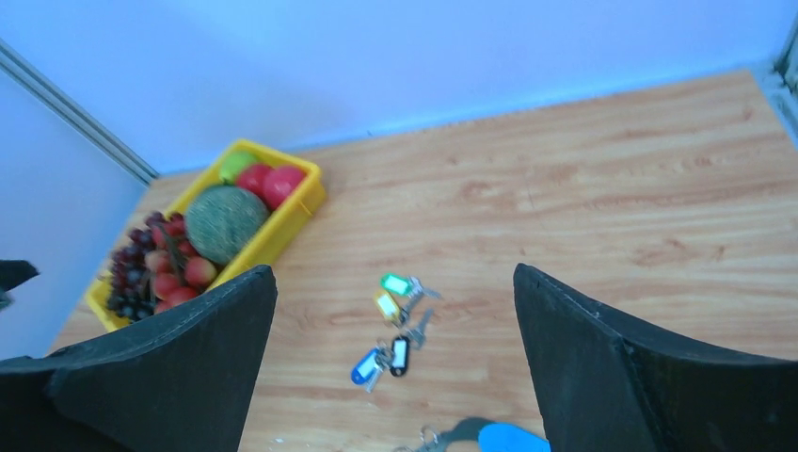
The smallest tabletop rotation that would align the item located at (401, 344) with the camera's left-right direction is 81°.
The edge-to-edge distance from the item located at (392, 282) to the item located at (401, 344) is 54 millimetres.
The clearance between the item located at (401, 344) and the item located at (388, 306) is 23 millimetres.
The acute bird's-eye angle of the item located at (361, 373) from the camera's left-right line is 49°.
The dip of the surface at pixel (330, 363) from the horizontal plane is 0°.
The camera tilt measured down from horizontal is 49°.
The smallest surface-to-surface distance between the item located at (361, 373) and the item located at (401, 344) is 19 millimetres.
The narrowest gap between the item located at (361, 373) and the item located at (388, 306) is 38 millimetres.
